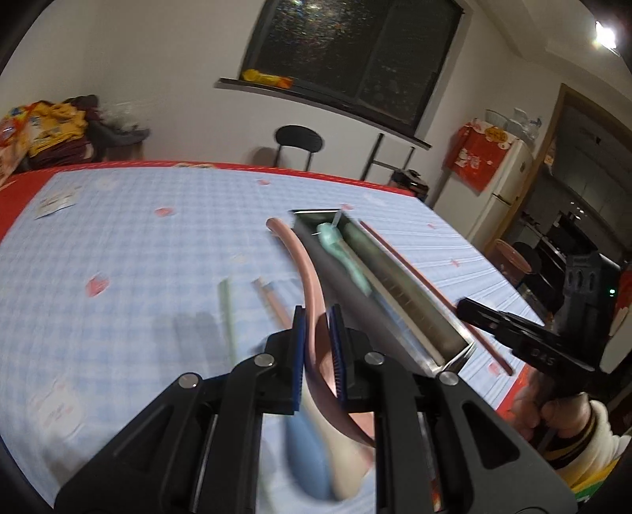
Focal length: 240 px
The depth of the point at column 392, row 267 is 32 cm.
The distance between the lens and the point at column 261, row 451 is 13 cm.
Out of the point at column 466, row 311 and the point at column 315, row 45, closest to the camera is the point at column 466, row 311.
Between the point at column 316, row 303 and the point at column 336, row 181, the one closer to the camera is the point at column 316, row 303.
The distance between the camera and the point at column 326, row 161 comes out to 143 cm.
Measured point to point, the point at column 326, row 161 and the point at column 315, row 45 are 75 cm apart.
